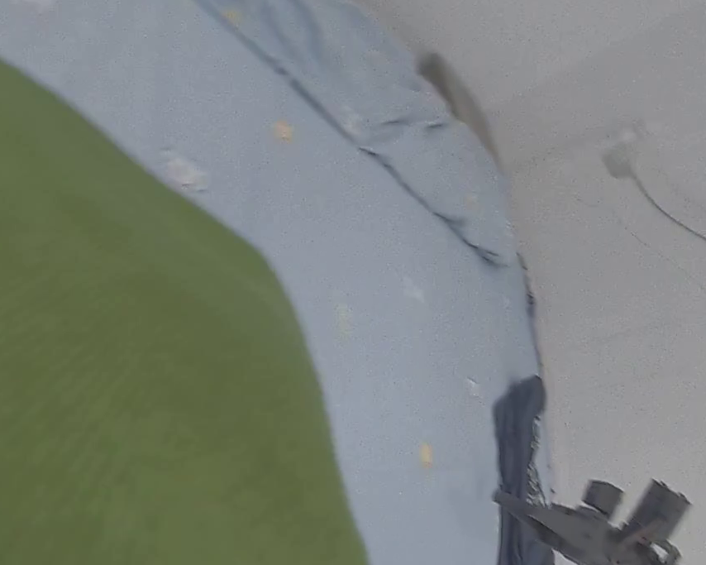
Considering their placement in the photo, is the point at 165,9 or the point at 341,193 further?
the point at 341,193

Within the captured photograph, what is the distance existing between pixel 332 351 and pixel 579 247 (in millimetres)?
1139

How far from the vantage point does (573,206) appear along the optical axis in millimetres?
1373

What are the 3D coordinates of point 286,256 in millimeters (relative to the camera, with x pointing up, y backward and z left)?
(28, -443, 68)

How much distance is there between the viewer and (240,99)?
1.555 ft

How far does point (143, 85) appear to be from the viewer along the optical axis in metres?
0.356

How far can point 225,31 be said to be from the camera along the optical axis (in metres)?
0.501

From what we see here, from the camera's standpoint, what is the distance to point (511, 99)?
1821mm

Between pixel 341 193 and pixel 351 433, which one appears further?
pixel 341 193

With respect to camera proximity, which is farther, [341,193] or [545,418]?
[545,418]

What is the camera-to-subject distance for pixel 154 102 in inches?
14.19

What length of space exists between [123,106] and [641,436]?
1279 millimetres

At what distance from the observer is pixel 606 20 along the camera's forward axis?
148.8 centimetres

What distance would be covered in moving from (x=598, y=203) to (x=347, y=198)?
1.086 meters

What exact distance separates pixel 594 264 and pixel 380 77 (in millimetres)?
907

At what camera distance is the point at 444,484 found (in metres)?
0.576

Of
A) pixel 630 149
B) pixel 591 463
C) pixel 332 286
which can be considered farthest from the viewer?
pixel 630 149

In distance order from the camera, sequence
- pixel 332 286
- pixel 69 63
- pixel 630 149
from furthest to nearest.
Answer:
pixel 630 149
pixel 332 286
pixel 69 63

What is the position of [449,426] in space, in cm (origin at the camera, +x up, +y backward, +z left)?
(-21.7, -64.1, -15.2)

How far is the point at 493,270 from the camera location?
110.1 centimetres

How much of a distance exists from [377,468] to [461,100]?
4.864 ft

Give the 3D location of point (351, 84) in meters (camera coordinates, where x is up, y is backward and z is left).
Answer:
(0.312, -0.653, -0.006)

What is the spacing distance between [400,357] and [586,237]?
3.350 ft
